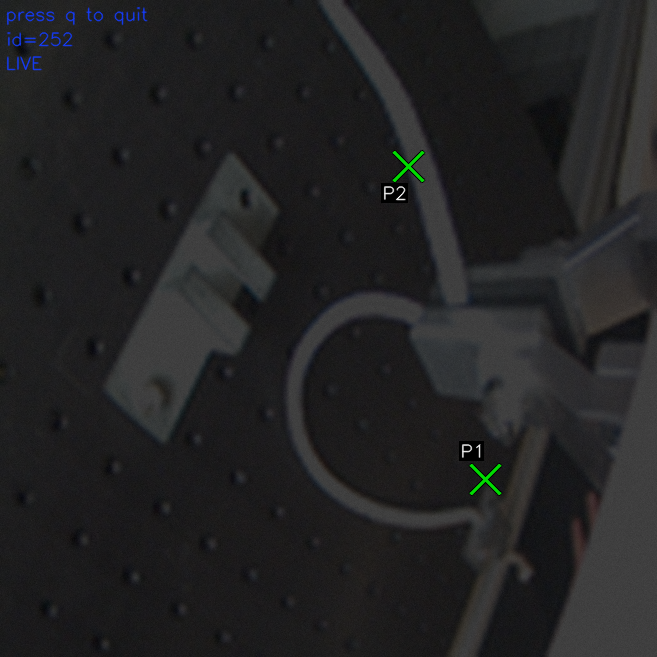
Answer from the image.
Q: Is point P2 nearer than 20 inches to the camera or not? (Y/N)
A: Y
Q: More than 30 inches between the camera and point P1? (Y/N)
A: N
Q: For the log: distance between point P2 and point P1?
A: About 6.1 inches
